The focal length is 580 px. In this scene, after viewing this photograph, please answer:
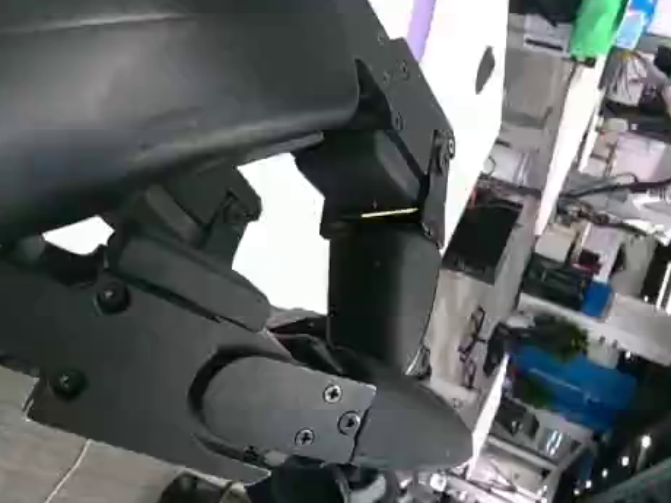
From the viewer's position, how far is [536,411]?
4541 millimetres

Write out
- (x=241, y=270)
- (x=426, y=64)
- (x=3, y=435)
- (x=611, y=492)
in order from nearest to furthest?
(x=241, y=270), (x=426, y=64), (x=3, y=435), (x=611, y=492)

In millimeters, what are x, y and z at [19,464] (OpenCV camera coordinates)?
(-647, 439, 1190)

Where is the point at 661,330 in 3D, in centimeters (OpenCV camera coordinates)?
(257.6, 62.4, 436.5)

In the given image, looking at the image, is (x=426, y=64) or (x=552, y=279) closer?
(x=426, y=64)

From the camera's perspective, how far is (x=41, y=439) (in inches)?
48.07

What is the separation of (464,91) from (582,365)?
4.470 metres

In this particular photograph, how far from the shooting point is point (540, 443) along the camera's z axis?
4460mm

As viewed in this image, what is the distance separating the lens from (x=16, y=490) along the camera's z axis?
47.36 inches

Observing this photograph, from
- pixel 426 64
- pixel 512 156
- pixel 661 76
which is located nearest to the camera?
pixel 426 64

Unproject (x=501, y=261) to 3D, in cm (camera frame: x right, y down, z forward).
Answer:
(77.9, 4.9, 266.8)

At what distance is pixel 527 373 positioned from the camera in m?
4.689

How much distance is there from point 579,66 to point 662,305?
4086 mm

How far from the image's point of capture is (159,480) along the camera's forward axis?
1.669m

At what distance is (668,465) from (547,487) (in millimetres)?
958

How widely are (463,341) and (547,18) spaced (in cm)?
350.7

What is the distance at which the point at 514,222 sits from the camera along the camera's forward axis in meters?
2.683

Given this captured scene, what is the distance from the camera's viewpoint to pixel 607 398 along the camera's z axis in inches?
174.08

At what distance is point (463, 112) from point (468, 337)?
3.874m

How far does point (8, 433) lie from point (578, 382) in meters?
4.330

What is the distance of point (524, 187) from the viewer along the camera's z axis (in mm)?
2509

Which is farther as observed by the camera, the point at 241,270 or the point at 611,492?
the point at 611,492

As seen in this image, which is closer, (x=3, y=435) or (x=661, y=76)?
(x=3, y=435)
